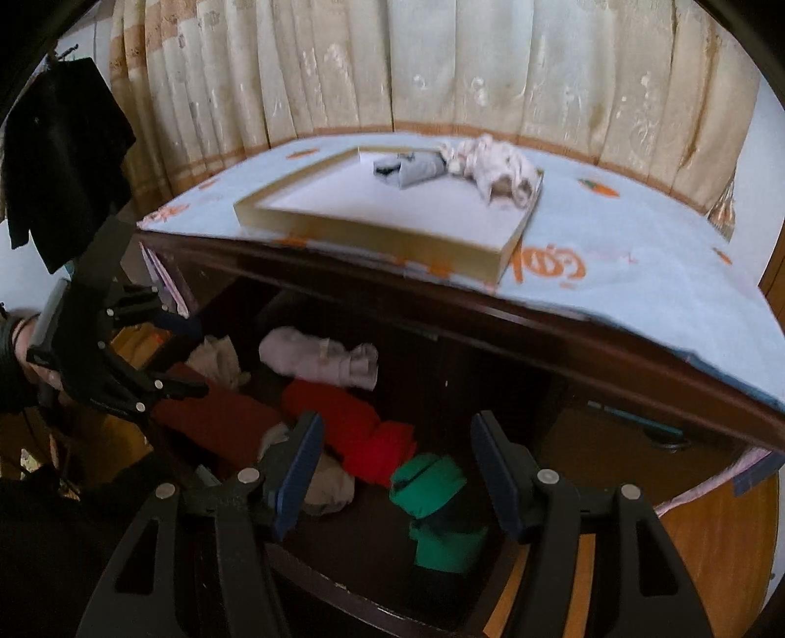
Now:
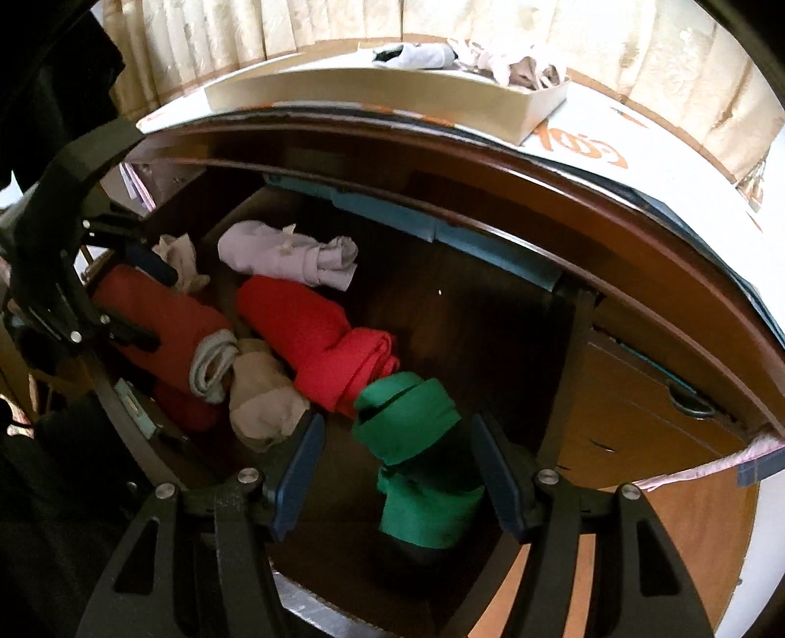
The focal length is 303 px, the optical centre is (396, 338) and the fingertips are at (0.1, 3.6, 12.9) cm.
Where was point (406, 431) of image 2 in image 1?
[429, 493]
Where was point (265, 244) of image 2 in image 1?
[302, 350]
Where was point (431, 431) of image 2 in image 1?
[447, 492]
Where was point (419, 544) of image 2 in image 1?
[443, 570]
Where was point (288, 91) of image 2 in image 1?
[312, 229]
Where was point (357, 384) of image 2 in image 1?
[391, 463]
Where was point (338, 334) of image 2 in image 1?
[372, 427]
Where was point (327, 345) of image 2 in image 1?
[364, 435]
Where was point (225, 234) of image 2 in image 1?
[264, 339]
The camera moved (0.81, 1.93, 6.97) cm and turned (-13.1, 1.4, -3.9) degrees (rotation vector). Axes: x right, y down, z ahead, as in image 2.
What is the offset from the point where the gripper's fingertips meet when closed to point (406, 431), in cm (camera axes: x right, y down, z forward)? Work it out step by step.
Match in image 1: (429, 493)
Lens distortion: too large to triangulate
Estimated depth ≈ 14.7 cm
Right of the camera ≈ 0.5 cm
Down from the camera ≈ 4.7 cm
Offset = (right, down, depth) − fingertips = (0.5, 4.7, 14.7) − (0.1, 3.6, 12.9) = (0.4, 1.1, 1.8) cm
Would closing now pinch that exact spot? maybe
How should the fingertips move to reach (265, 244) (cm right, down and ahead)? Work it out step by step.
Match in image 1: (302, 350)
Lens distortion: too large to triangulate
Estimated depth ≈ 23.8 cm
Right of the camera ≈ -11.4 cm
Down from the camera ≈ -8.2 cm
Offset = (right, down, depth) − fingertips = (-11.4, -8.2, 23.8) − (0.1, 3.6, 12.9) = (-11.5, -11.8, 10.9) cm
Would closing now pinch that exact spot? no
